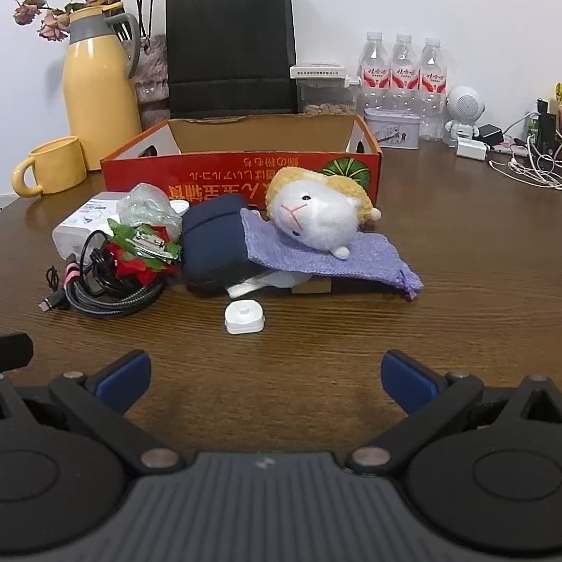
Input: need width of the small white puck at pixel (245, 313)
Give it in meters.
Output: Roughly 0.027 metres.
Input: Quick check: how far is the red cardboard box at pixel (197, 160) from the plush hamster at pixel (307, 210), in meters?
Output: Roughly 0.177 metres.
Input: Say the depth of the plush hamster at pixel (307, 210). Give it in meters.
Output: Roughly 0.258 metres.
